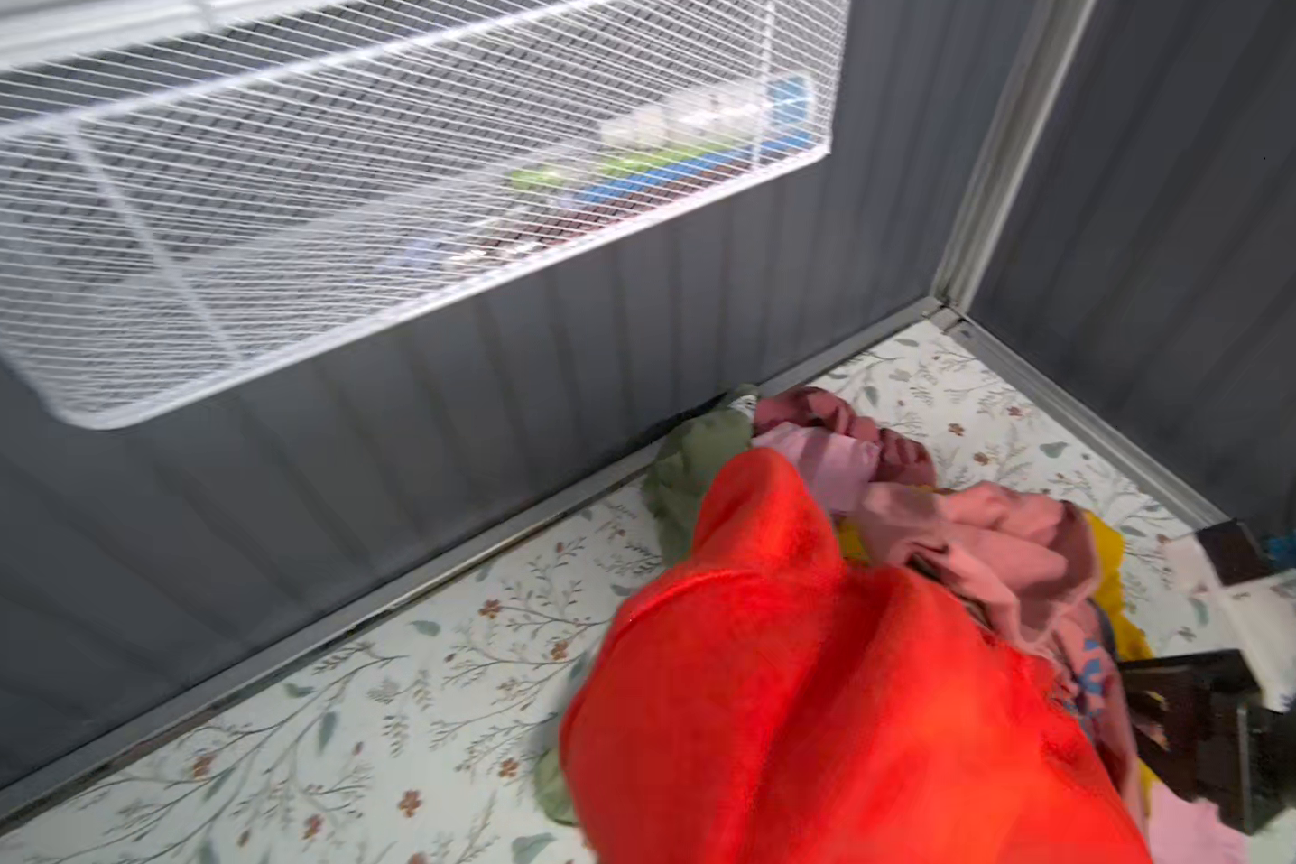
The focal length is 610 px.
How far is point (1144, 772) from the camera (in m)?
0.448
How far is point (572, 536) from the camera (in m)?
0.597
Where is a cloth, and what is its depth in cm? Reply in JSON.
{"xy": [1199, 850], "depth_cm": 42.5}
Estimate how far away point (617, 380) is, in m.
0.596
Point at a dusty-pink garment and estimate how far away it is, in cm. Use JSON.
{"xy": [809, 407], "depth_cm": 61.5}
